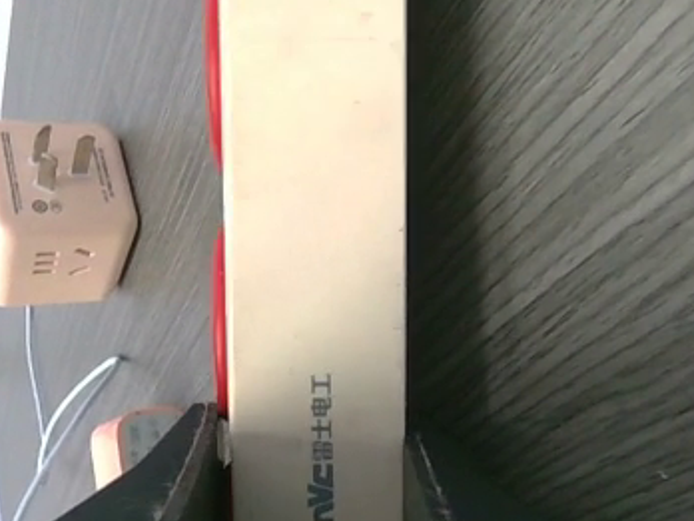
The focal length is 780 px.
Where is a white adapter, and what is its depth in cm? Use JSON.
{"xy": [60, 224], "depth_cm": 29.7}
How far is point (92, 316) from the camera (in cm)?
40.1
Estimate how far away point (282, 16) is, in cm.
11.7
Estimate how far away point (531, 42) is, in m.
0.124
